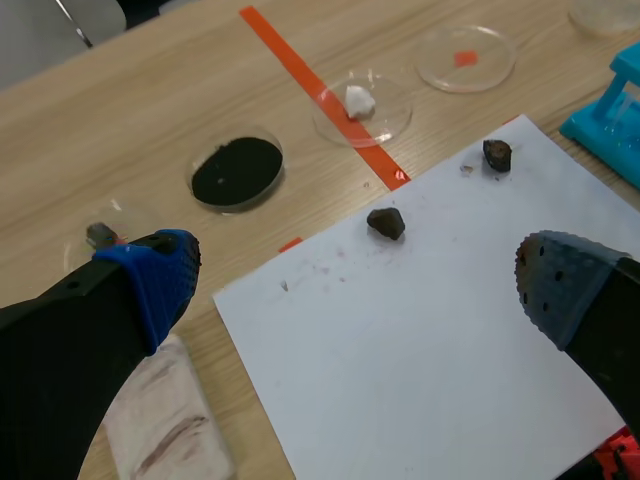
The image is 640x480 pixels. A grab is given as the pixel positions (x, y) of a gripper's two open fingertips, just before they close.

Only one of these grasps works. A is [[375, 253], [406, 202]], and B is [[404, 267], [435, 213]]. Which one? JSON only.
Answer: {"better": "A", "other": "misses"}

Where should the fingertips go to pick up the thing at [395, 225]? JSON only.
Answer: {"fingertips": [[376, 246], [396, 205]]}

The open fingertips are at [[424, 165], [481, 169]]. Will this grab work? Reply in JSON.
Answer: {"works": false, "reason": "finger_hits_object"}

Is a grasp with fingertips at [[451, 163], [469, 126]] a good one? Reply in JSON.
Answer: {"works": false, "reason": "misses"}

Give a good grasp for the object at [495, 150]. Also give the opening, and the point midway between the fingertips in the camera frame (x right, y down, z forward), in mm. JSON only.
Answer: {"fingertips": [[472, 171], [515, 149]], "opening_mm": 42, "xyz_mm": [137, -70, 315]}

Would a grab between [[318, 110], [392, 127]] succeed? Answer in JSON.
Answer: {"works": false, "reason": "slips"}

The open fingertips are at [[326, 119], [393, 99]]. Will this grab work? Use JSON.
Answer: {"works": true}

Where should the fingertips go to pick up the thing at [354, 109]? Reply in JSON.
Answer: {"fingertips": [[334, 108], [385, 102]]}

